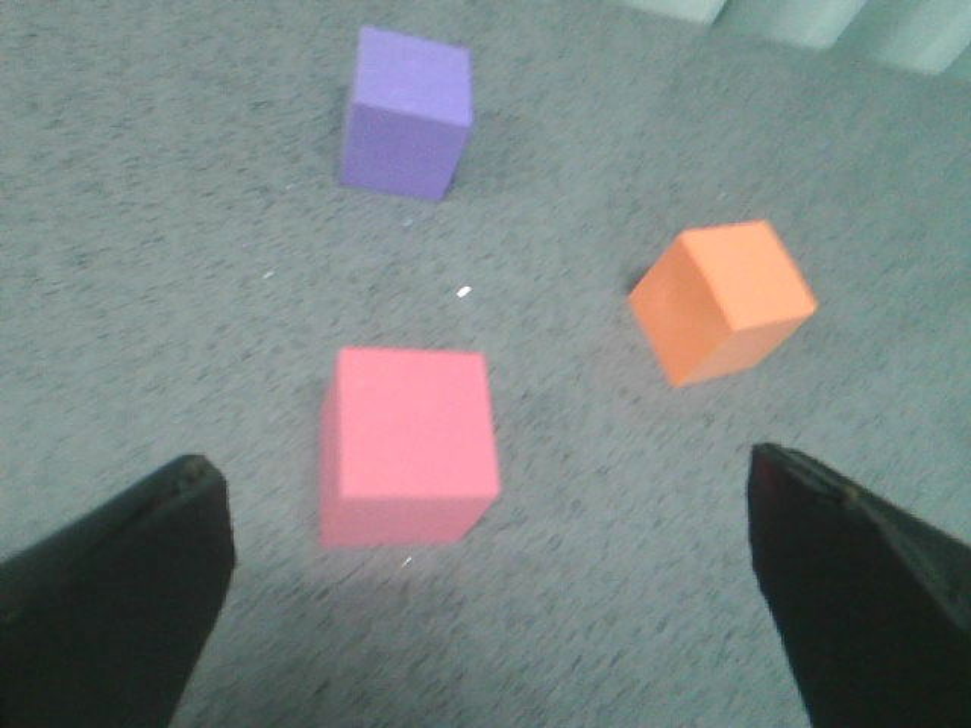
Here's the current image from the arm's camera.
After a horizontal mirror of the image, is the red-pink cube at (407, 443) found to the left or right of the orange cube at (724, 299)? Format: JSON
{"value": "right"}
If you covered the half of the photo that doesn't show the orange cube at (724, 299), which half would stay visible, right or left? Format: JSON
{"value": "right"}
